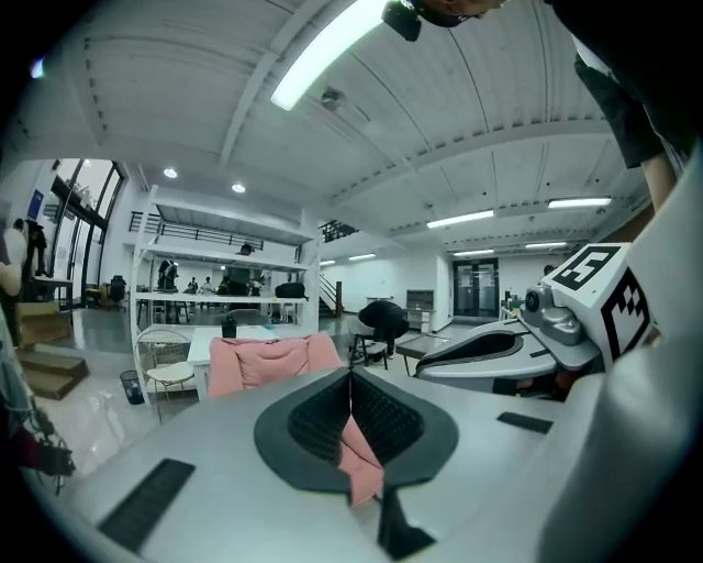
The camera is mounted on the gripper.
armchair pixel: (270, 360)
